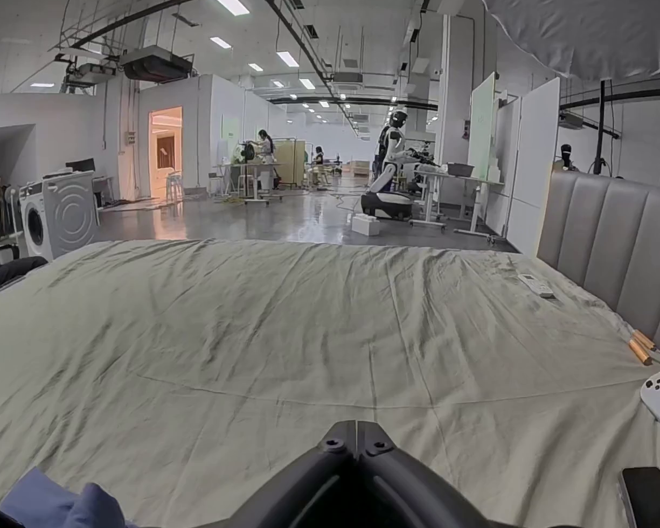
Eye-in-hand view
**Question:** How far back from the point at <333, 273> is the point at <466, 218> along the optical axis? Roughly is fine. Use a full sentence.
**Answer:** Along the optical axis, the point at <466, 218> is offset behind the point at <333, 273> by 375 centimetres.

**Question:** the depth at the point at <458, 483>? Roughly is fine. Use a full sentence.
**Answer:** The point at <458, 483> is at a depth of 23 centimetres.

**Question:** Can you tell how far the point at <412, 40> is from the camera? Roughly is fine. Use a full sentence.
**Answer:** The point at <412, 40> sits 581 centimetres from the camera.

